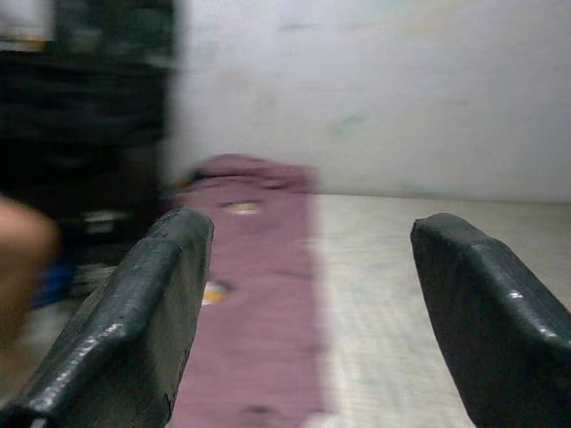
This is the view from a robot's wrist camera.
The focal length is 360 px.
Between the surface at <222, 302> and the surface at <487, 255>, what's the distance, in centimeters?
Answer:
70.0 centimeters
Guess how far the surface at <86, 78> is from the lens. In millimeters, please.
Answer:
884 millimeters
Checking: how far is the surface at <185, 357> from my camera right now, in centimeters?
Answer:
8.1 centimeters
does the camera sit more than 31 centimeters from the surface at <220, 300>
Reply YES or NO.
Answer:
YES
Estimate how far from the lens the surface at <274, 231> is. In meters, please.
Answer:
0.982 meters
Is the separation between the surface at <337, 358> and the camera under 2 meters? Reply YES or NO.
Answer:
YES
